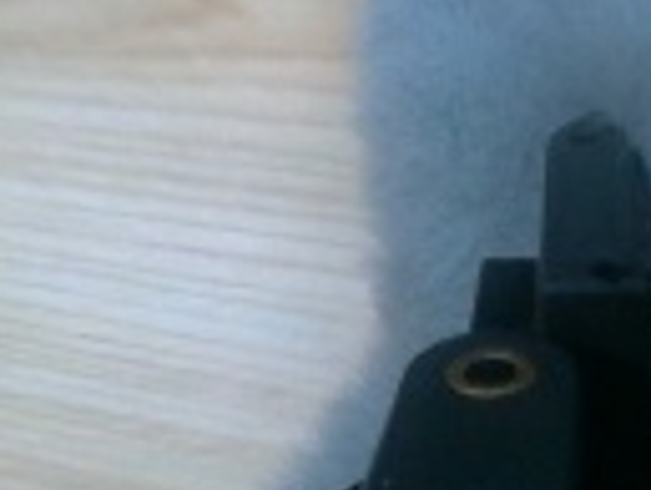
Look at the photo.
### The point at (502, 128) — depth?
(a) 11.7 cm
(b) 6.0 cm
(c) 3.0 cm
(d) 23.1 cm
a

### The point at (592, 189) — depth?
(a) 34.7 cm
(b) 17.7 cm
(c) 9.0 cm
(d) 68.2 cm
c

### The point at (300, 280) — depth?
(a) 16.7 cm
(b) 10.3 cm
a

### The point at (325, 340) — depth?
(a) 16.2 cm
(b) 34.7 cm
a

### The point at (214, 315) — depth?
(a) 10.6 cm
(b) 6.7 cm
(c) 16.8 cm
c

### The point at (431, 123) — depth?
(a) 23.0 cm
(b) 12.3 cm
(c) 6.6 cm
b

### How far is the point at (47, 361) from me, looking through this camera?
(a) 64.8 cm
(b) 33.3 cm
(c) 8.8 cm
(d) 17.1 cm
d

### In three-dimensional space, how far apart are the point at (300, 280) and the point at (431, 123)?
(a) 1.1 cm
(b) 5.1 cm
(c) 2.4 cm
b

